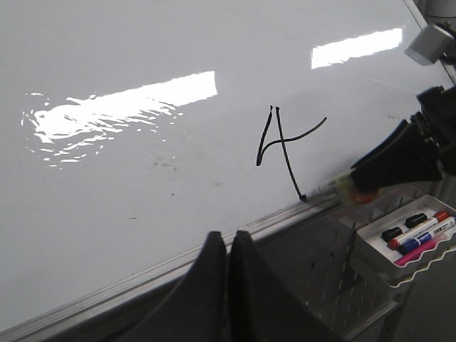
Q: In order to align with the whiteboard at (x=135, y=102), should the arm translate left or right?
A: Left.
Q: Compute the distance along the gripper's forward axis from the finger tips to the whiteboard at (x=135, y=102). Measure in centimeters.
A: 24.5 cm.
